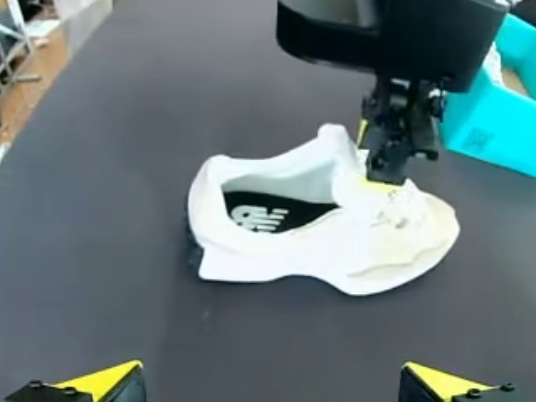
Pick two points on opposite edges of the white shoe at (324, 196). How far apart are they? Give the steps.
Actual size ≈ 13.9 cm
Opposite edges: (317, 275), (332, 125)
Size in pixels = sqrt((332 - 317)^2 + (275 - 125)^2) = 151 px
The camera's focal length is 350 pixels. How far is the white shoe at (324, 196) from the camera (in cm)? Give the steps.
Distance = focal length * actual size / size in pixels = 350 * 13.9 / 151 = 32.2 cm
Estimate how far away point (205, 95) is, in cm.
47.3
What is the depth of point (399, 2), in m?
0.128
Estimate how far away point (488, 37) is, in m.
0.131
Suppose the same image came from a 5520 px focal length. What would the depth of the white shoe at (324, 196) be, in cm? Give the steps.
Distance = focal length * actual size / size in pixels = 5520 * 13.9 / 151 = 508.1 cm
